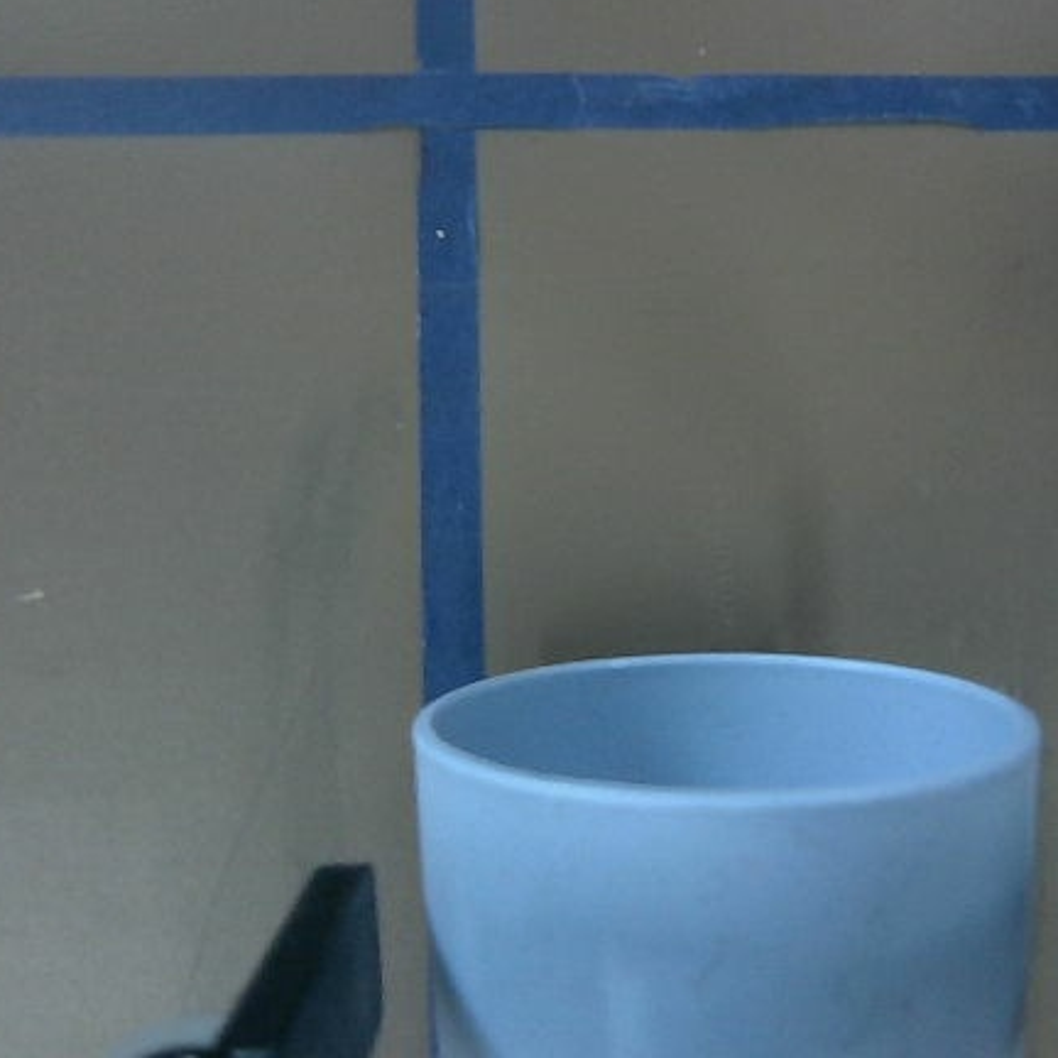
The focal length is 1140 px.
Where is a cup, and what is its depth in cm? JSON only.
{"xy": [694, 855], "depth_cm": 11.1}
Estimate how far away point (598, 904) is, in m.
0.11
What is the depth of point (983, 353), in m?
0.20
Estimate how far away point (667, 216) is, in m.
0.19
